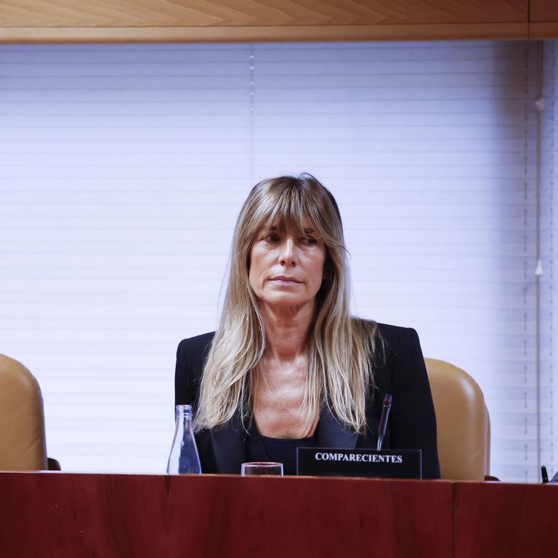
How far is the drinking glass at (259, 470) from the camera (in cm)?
571.6
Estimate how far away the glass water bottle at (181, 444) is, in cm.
587.3
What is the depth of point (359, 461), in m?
5.67
